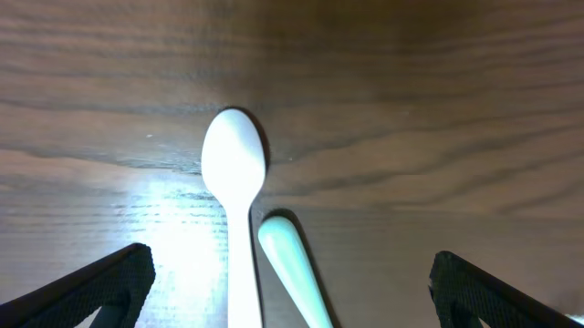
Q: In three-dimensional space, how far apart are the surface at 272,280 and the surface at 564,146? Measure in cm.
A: The distance is about 19.5cm.
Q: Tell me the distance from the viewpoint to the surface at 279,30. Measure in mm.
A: Its depth is about 149mm.
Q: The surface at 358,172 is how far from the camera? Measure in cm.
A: It's 17.2cm away.
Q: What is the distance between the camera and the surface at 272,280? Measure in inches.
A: The camera is 7.4in from the surface at 272,280.
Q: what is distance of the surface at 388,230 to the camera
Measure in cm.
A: The camera is 18.3cm from the surface at 388,230.
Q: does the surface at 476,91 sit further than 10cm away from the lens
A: Yes
